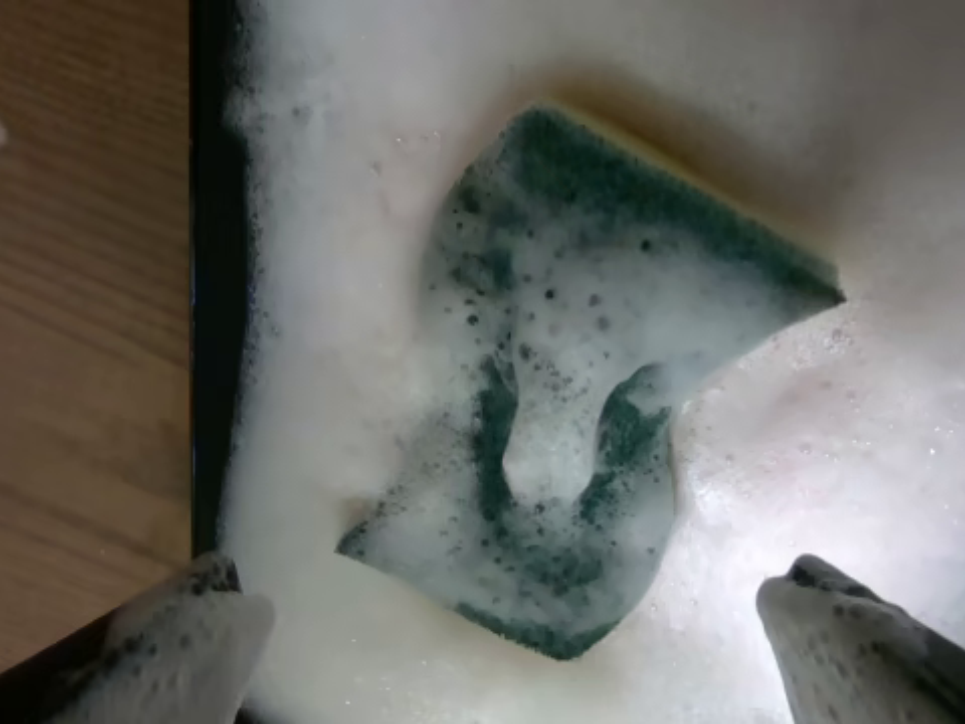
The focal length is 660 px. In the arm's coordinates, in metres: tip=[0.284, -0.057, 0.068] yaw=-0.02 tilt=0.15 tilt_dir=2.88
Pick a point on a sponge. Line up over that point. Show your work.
Sponge: pixel (608, 383)
Where the gripper would land: (540, 427)
Gap right in the image ≈ 0.014 m
Gap up in the image ≈ 0.011 m
Image right, in the arm's axes = (cos(yaw), sin(yaw)) = (cos(-0.02), sin(-0.02)) = (1.000, -0.020)
Image up, in the arm's axes = (-sin(yaw), cos(yaw)) = (0.020, 1.000)
Move = gap right * image right + gap up * image up = 0.014 * (1.000, -0.020) + 0.011 * (0.020, 1.000) = (0.014, 0.011) m
New position = tip + move = (0.284, -0.057) + (0.014, 0.011) = (0.298, -0.046) m
Distance to move = sqrt(0.014^2 + 0.011^2) = 0.018 m
Lined up before moving (within 0.02 m)? 0.018 < 0.02, so yes
